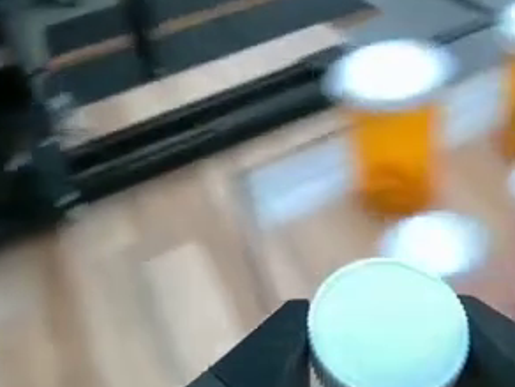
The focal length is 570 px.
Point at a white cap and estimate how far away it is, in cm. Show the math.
Pixel: (387, 322)
Endpoints: (309, 335), (468, 335)
Span in the image = 468 - 309 = 159 px
Real span ≈ 2.5 cm
Distance = focal length × real span / span in the image = 570 × 2.5 / 159 = 9.0 cm
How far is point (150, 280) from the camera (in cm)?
45.6
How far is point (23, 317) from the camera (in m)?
0.45
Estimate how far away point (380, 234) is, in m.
0.26
